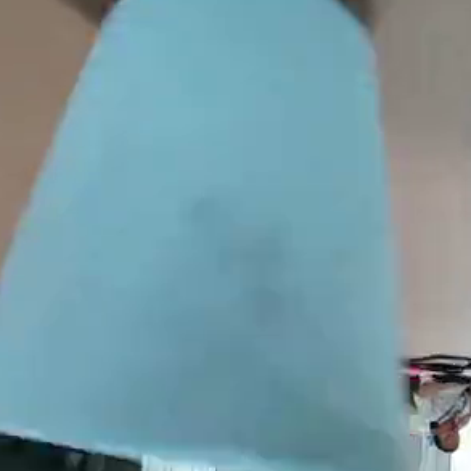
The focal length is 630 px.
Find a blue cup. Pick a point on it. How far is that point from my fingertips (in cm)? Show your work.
Where the fingertips would meet: at (122, 460), depth ≈ 15.6 cm
Blue cup: at (201, 251), depth ≈ 8.3 cm
Forward = object depth - fingertip depth = 8.3 - 15.6 = -7.3 cm
Right of the fingertips ≈ 1.4 cm
Down from the fingertips ≈ -5.2 cm
Straight-line distance = sqrt(forward^2 + right^2 + down^2) = sqrt((-7.3)^2 + 1.4^2 + (-5.2)^2) = 9.1 cm
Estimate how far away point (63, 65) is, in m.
0.154
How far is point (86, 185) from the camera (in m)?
0.093
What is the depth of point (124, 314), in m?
0.080
